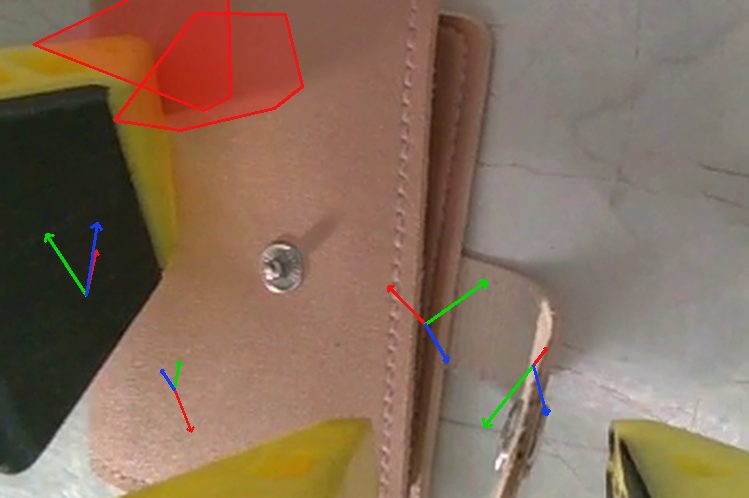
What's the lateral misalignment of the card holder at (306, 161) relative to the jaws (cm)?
Left 3.2 centimetres.

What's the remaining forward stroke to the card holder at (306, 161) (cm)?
6.5 centimetres.

